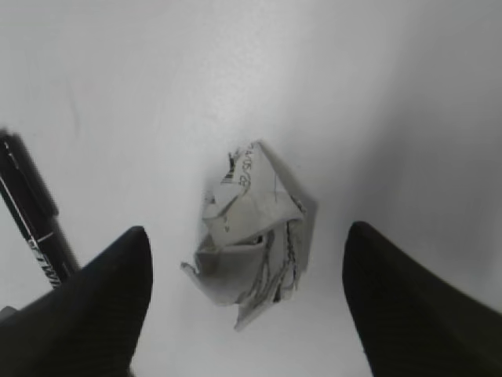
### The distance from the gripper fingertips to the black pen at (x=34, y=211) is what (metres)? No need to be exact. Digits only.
0.10

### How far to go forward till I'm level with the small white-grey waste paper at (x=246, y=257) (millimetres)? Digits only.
6

